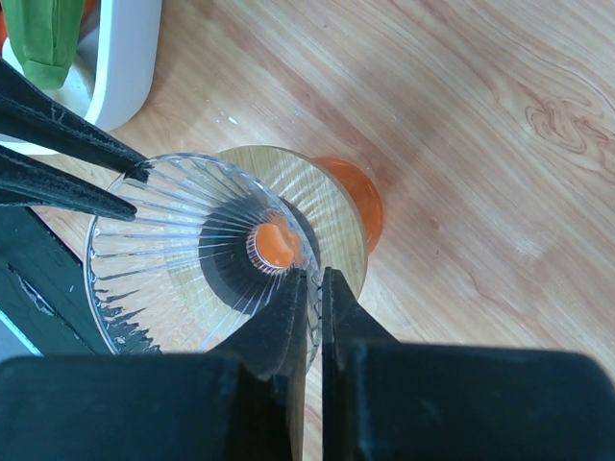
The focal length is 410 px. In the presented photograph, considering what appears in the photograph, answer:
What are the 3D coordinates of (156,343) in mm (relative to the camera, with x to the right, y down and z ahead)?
(-65, 49, 179)

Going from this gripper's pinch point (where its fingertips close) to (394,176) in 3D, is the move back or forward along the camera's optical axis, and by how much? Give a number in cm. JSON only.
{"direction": "forward", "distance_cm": 15.5}

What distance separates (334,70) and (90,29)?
0.187 meters

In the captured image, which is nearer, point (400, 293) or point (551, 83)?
point (551, 83)

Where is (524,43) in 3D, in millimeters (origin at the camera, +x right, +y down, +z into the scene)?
(141, -121, 263)

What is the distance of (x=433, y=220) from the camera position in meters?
0.302

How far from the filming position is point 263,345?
3.10 inches

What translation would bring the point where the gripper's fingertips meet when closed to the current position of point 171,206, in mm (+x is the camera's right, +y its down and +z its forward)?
(-51, -27, 18)

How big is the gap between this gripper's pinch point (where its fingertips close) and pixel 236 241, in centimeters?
5.5

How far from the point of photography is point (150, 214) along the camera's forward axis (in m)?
0.165

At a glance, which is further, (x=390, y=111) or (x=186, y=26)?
(x=186, y=26)

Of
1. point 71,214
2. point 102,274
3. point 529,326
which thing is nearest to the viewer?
point 102,274

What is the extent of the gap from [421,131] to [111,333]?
232mm

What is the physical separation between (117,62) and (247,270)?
0.591 feet

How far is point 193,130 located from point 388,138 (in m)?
0.161

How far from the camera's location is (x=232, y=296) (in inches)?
7.70

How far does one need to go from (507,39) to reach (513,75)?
0.023 meters

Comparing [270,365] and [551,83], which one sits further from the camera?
[551,83]

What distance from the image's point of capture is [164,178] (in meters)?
0.154

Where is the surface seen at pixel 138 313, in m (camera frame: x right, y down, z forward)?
(-0.071, 0.035, 0.175)

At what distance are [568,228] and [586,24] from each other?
130 millimetres

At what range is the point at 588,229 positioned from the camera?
27.4cm

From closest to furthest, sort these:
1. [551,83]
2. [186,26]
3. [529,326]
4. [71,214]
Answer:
1. [551,83]
2. [529,326]
3. [186,26]
4. [71,214]

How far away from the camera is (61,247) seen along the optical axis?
41.1 centimetres

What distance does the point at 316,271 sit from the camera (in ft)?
0.488

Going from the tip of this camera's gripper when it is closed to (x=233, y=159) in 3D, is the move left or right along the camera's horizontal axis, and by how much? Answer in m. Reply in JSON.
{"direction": "left", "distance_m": 0.030}

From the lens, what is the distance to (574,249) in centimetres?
27.9
